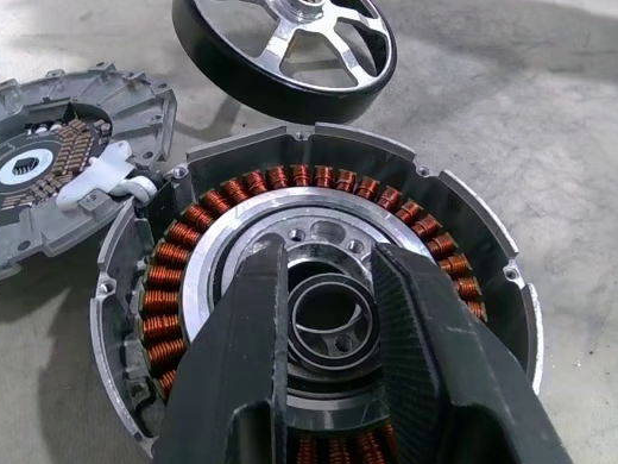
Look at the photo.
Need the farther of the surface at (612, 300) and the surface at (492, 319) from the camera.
surface at (612, 300)

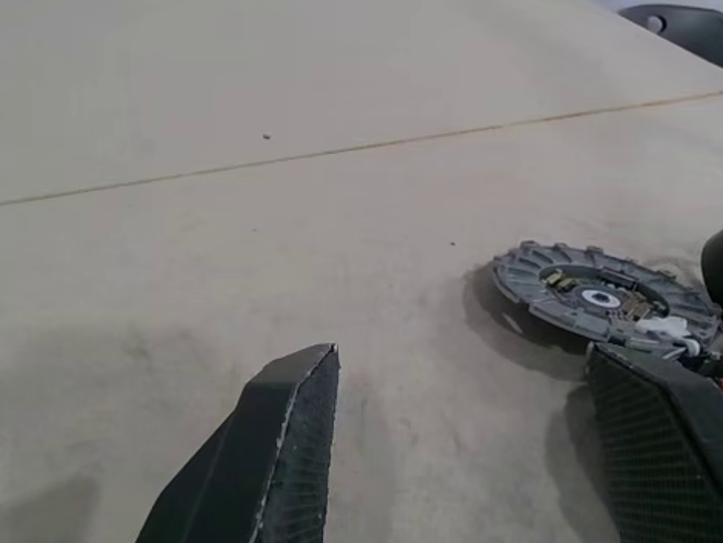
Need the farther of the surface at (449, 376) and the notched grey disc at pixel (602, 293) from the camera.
notched grey disc at pixel (602, 293)

